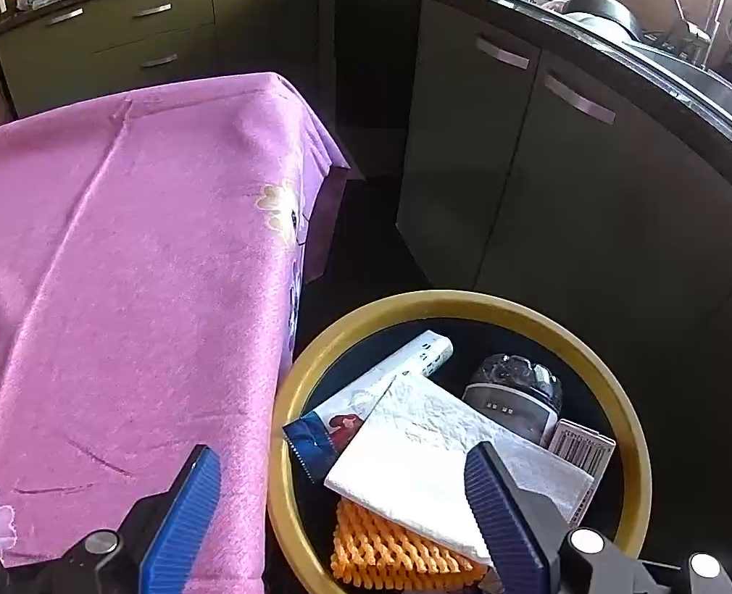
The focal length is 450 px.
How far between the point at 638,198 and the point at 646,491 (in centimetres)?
36.6

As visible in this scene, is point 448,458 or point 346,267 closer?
point 448,458

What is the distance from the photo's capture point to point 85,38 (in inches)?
47.85

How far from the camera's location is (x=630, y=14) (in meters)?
0.64

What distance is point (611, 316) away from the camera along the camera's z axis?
53.2 cm

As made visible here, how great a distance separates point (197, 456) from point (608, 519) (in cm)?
24.1

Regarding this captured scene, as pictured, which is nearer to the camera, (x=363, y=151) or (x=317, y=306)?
(x=317, y=306)

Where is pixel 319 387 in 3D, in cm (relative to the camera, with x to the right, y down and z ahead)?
(-2.7, 5.4, 26.1)

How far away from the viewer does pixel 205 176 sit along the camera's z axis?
301 mm

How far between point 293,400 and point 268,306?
0.177 feet

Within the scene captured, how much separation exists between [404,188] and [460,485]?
100.9cm

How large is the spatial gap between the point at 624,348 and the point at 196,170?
0.53 meters

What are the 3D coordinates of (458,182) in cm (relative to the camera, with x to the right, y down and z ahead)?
(18.7, -23.3, 87.0)

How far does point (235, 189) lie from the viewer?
28.9 cm

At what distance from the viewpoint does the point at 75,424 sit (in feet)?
0.55

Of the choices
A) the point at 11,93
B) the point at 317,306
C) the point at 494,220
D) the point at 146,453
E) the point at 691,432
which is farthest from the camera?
the point at 11,93

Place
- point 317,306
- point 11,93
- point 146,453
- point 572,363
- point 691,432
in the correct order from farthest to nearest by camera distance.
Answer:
point 11,93 > point 317,306 > point 691,432 > point 572,363 > point 146,453

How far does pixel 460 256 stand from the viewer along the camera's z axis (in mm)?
932

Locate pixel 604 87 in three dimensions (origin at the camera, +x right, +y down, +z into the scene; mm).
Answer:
(291, -261, 445)

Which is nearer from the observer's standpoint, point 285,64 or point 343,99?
point 343,99

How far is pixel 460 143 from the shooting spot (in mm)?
817

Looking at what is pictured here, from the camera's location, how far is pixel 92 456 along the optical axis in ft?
0.52

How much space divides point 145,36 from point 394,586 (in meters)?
1.80
